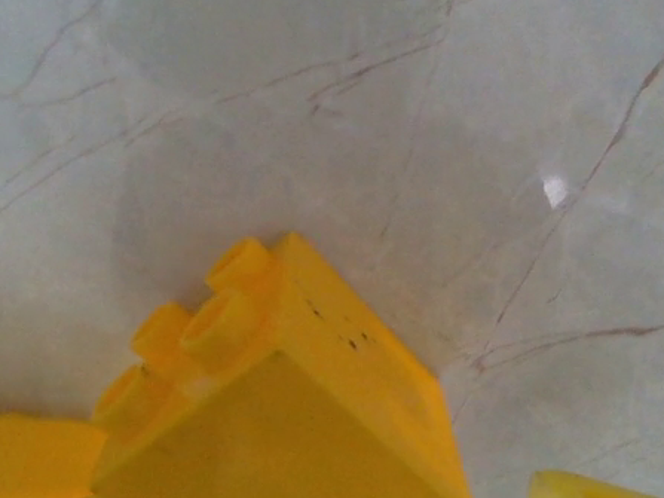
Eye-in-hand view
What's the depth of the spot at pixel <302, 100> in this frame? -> 8.0 cm.
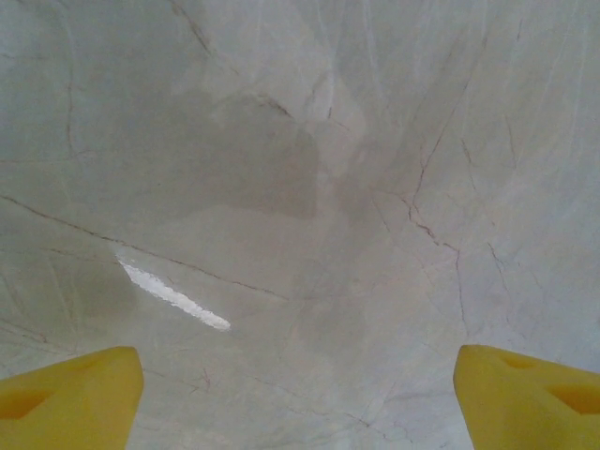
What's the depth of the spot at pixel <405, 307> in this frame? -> 14.7 cm.
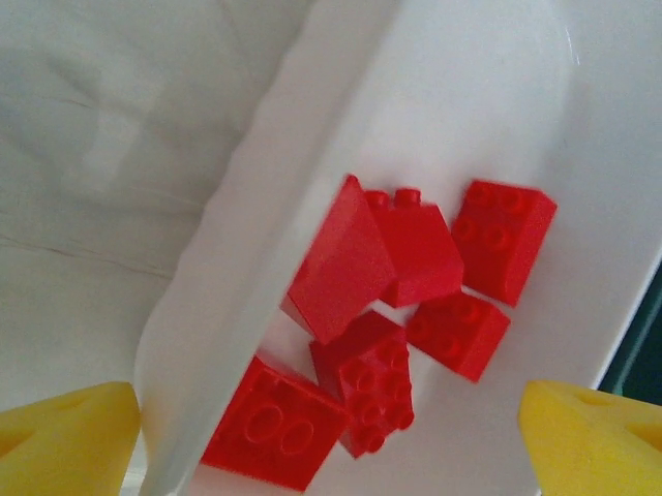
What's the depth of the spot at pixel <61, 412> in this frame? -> 7.4 cm.
